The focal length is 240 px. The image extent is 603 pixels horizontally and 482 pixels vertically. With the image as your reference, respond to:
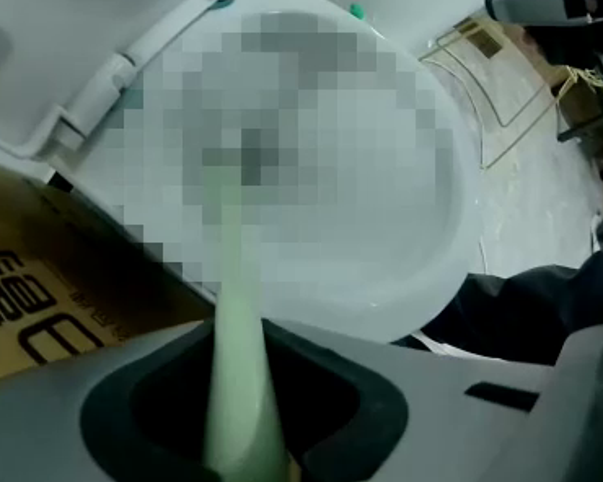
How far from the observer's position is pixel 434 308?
0.251 metres

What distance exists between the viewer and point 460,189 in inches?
10.73

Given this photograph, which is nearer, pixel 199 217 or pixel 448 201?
pixel 199 217

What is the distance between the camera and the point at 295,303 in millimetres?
210

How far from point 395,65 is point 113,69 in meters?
0.303

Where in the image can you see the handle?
[235,323]

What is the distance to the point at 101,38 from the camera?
9.6cm

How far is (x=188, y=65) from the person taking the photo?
0.598 feet

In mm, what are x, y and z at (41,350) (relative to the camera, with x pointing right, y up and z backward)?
(-161, -83, -100)

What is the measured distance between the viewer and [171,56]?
17.3 cm

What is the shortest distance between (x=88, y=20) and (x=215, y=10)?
16.2 centimetres

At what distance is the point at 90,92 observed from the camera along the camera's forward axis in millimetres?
115

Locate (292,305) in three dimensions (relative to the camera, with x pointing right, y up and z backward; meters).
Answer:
(-0.006, -0.054, -0.208)

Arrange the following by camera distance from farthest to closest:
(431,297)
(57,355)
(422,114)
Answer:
(422,114), (431,297), (57,355)

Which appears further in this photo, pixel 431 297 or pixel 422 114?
pixel 422 114

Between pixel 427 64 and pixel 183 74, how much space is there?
985 mm

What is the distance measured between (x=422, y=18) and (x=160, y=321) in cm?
92.2

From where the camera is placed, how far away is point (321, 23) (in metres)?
0.232
